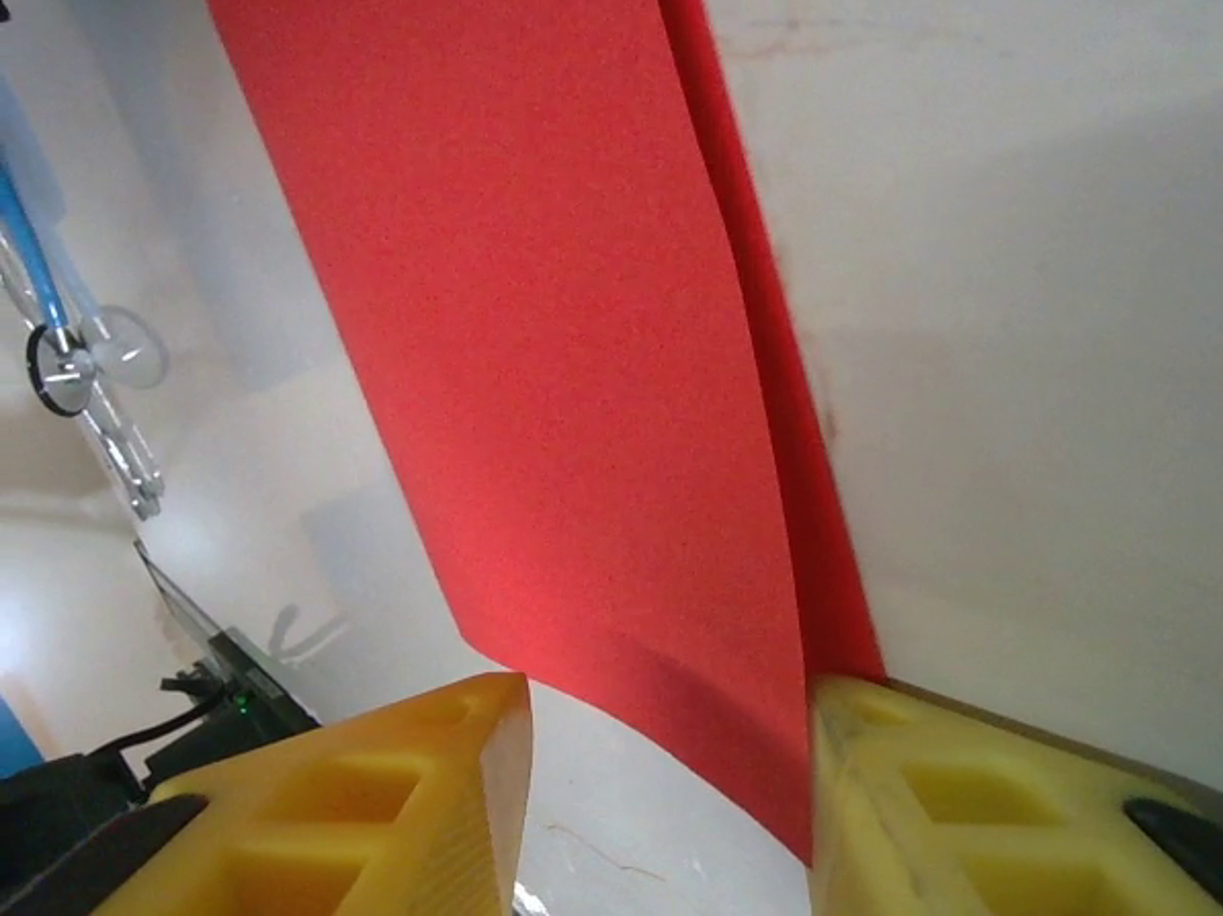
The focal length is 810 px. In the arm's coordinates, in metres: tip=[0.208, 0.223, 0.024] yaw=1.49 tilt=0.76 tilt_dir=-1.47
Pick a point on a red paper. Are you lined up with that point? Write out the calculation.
Red paper: pixel (472, 105)
Going straight down, the gripper lands at: (727, 654)
Error right in the picture ≈ -0.044 m
Error up in the picture ≈ 0.059 m
Picture right, in the arm's axes = (cos(yaw), sin(yaw)) = (cos(1.49), sin(1.49)) = (0.081, 0.997)
Picture up, in the arm's axes = (-sin(yaw), cos(yaw)) = (-0.997, 0.081)
Move = error right · picture right + error up · picture up = -0.044 · (0.081, 0.997) + 0.059 · (-0.997, 0.081) = (-0.062, -0.039) m
Goal = tip + move = (0.208, 0.223) + (-0.062, -0.039) = (0.146, 0.184) m
Distance to move = √((-0.062)² + (-0.039)²) = 0.073 m
Lined up (within 0.02 m)? 0.073 ≥ 0.02, so no
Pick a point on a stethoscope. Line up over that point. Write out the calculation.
Stethoscope: pixel (119, 332)
Going straight down, the gripper lands at: (727, 654)
Error right in the picture ≈ -0.309 m
Error up in the picture ≈ -0.067 m (measured parallel to the ground, though from here the point appears above the landing spot)
Picture right, in the arm's axes = (cos(yaw), sin(yaw)) = (cos(1.49), sin(1.49)) = (0.081, 0.997)
Picture up, in the arm's axes = (-sin(yaw), cos(yaw)) = (-0.997, 0.081)
Move = error right · picture right + error up · picture up = -0.309 · (0.081, 0.997) + (-0.067) · (-0.997, 0.081) = (0.042, -0.314) m
Goal = tip + move = (0.208, 0.223) + (0.042, -0.314) = (0.250, -0.091) m
Distance to move = √(0.042² + (-0.314)²) = 0.317 m
Lined up to begin with (within 0.02 m)? 0.317 ≥ 0.02, so no
